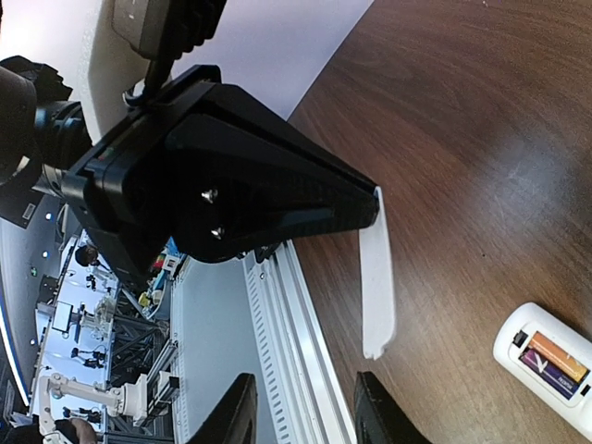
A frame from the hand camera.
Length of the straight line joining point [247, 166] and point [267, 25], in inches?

21.2 inches

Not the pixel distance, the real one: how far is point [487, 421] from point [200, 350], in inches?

22.5 inches

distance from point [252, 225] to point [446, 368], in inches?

7.4 inches

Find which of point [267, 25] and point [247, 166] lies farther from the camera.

Point [267, 25]

